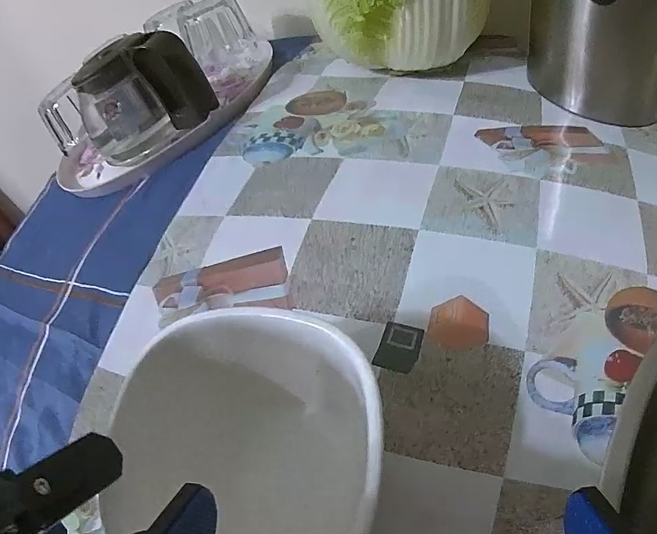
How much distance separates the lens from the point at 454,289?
209mm

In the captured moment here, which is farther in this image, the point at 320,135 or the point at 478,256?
the point at 320,135

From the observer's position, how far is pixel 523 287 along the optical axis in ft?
0.66

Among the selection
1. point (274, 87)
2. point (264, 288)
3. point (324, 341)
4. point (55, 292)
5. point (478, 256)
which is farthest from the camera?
point (274, 87)

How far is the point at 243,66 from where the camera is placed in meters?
0.43

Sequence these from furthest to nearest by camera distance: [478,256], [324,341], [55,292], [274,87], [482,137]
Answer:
[274,87] → [55,292] → [482,137] → [478,256] → [324,341]

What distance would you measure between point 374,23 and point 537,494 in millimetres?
326

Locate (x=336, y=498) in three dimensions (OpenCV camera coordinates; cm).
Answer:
(0.1, 9.1, 15.0)

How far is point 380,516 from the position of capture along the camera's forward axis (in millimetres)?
155

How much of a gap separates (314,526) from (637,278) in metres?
0.21

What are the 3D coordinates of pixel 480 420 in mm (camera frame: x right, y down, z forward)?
(67, 66, 168)

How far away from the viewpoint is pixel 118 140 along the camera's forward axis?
0.36 m

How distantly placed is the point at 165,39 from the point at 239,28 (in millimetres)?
136

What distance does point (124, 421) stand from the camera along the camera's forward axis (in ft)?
0.47

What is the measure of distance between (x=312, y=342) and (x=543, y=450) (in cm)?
11.1

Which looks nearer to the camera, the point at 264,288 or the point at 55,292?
the point at 264,288

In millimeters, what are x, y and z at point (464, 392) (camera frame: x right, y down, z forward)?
(62, 56, 177)

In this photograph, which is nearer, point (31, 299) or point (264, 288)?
point (264, 288)

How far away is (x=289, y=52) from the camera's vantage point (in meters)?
0.43

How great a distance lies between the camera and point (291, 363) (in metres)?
0.16

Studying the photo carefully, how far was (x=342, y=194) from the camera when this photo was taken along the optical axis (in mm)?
270

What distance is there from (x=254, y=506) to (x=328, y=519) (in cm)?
3.3

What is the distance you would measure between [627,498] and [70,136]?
55.6 centimetres
